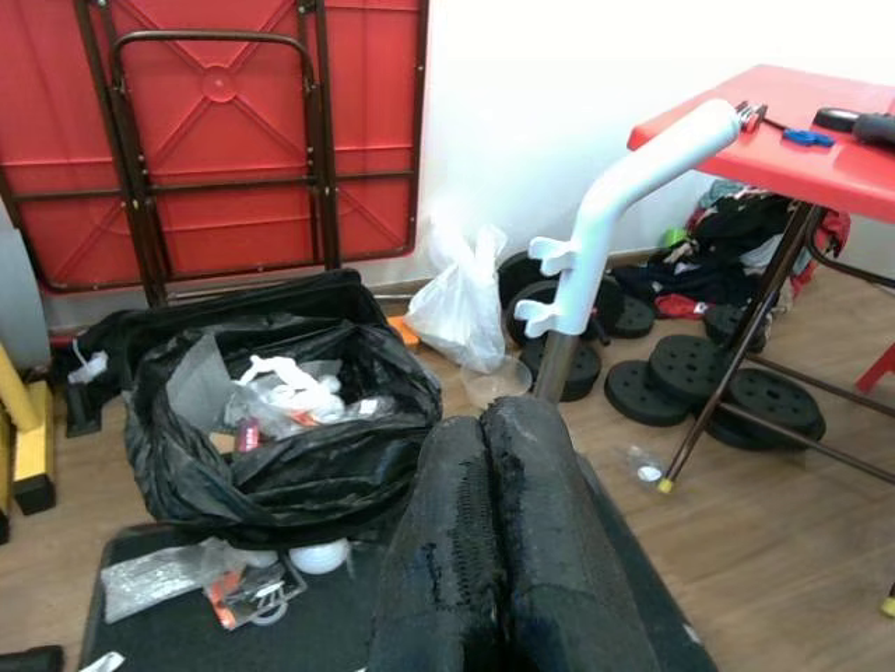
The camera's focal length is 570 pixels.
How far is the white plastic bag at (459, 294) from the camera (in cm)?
140.8
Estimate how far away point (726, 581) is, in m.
1.017
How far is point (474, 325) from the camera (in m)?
1.391
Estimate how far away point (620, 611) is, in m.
0.065
